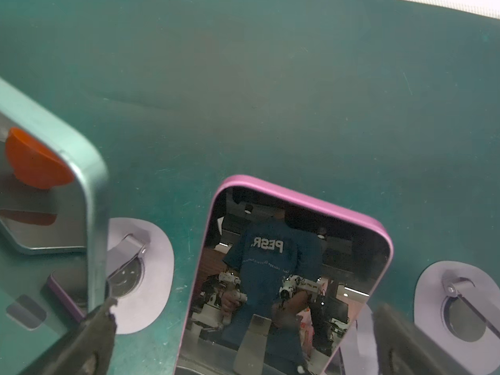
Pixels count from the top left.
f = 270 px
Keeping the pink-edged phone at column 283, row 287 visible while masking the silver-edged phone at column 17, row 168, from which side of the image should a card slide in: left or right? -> Left.
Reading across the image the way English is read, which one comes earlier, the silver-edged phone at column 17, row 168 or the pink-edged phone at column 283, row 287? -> The silver-edged phone.
